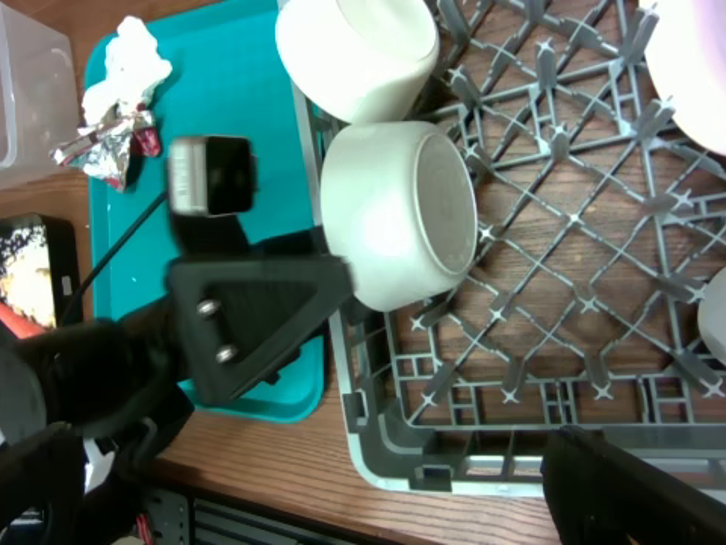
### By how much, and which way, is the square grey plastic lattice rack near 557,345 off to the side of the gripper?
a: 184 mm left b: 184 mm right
b

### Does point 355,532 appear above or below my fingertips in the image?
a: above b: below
b

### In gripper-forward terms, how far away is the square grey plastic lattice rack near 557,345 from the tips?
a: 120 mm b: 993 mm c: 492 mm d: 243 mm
d

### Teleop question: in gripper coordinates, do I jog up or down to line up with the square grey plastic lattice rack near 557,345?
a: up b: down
b

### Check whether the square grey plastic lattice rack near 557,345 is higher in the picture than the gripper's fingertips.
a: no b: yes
b

